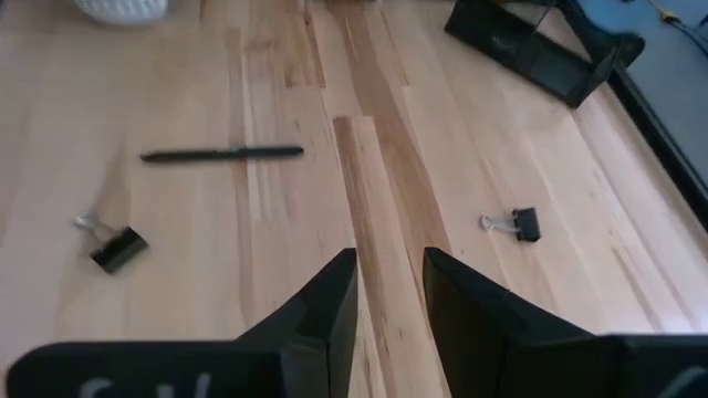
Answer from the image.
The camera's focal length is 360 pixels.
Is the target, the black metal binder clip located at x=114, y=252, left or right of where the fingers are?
Left
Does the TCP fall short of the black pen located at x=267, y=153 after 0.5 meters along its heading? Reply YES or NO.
NO
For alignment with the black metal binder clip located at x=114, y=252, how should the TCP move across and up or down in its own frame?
Left 190 millimeters; down 72 millimeters
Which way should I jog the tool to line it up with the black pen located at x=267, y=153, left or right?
Left
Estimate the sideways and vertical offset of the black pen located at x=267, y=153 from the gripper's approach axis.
Left 97 millimeters; down 22 millimeters
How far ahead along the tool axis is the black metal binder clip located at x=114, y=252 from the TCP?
Approx. 133 millimeters
